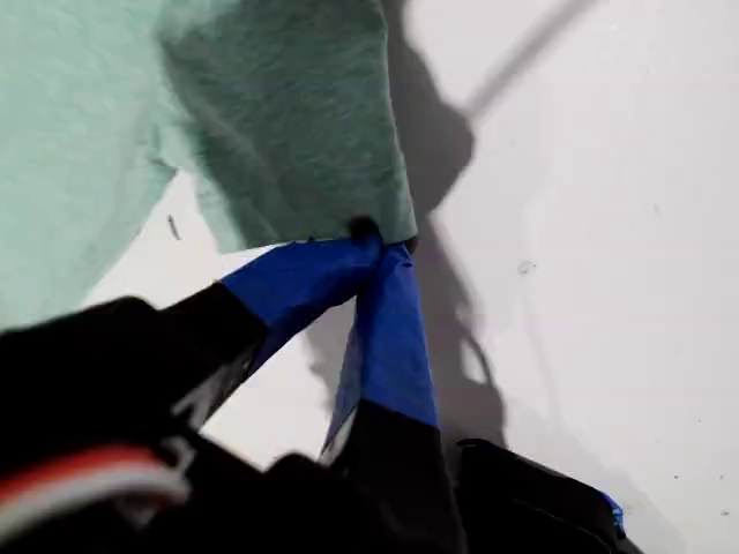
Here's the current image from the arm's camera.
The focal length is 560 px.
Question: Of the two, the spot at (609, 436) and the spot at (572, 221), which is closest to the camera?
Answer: It's the spot at (572, 221).

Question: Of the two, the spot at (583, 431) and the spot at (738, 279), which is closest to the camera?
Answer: It's the spot at (738, 279).

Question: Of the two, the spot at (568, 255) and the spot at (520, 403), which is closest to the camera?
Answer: It's the spot at (568, 255).

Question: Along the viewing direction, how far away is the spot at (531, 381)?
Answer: Around 220 millimeters.

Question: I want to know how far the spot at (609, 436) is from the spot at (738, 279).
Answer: Best guess: 84 millimeters.

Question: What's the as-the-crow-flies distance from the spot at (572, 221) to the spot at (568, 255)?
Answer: I'd say 13 millimeters.

